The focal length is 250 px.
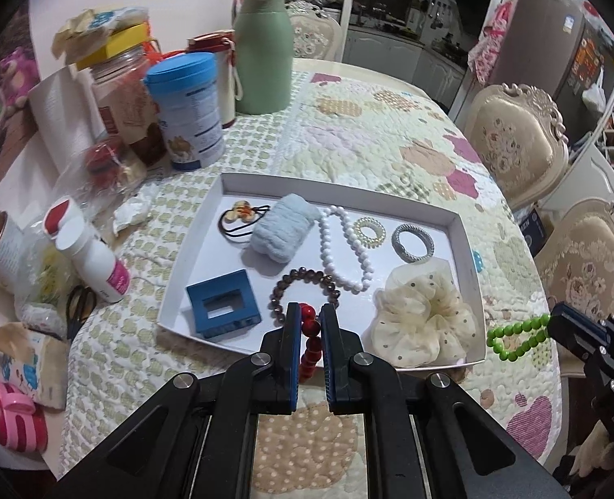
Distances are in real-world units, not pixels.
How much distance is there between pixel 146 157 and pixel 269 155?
0.722ft

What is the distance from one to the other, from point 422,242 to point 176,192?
0.360 metres

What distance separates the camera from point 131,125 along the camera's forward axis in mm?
291

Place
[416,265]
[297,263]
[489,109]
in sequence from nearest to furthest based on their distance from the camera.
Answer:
[416,265]
[297,263]
[489,109]

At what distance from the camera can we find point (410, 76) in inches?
102.83

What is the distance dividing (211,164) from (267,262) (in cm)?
20.8

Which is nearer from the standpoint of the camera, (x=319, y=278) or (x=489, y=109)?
(x=319, y=278)

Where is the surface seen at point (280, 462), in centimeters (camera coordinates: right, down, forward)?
(-2.5, 19.7, 16.9)

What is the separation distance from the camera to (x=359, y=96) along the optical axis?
0.564m

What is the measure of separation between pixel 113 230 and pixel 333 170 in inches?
13.15

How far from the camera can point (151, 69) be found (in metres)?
0.227

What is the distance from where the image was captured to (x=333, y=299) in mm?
259

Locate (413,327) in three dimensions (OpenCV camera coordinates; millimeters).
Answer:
(105, 76, 222)

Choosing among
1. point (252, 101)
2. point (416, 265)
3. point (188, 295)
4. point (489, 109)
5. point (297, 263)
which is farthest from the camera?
point (489, 109)

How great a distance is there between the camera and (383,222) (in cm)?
32.6

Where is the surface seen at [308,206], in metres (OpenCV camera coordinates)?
(0.001, -0.050, 0.288)

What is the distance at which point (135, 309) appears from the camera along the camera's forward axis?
8.94 inches

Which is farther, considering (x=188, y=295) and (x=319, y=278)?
(x=319, y=278)

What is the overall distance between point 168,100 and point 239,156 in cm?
15.5

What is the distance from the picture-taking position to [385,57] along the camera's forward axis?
243.4 centimetres

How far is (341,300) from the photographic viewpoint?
26.2 cm

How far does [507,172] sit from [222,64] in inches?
35.26

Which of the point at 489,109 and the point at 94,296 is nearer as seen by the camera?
the point at 94,296
